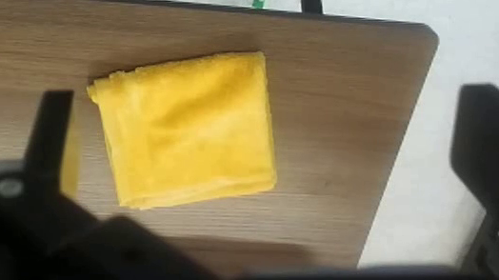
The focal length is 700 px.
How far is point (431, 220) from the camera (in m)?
1.671
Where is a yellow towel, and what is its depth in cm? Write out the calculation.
Pixel: (182, 108)
Opposite edges: (105, 144), (270, 118)
Size in the image = sqrt((270 - 105)**2 + (144 - 118)**2) = 167 px
Actual size ~ 17.0 cm
Depth = focal length * actual size / size in the image = 700 * 17.0 / 167 = 71.3 cm
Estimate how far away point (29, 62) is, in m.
0.681
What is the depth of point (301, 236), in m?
0.804
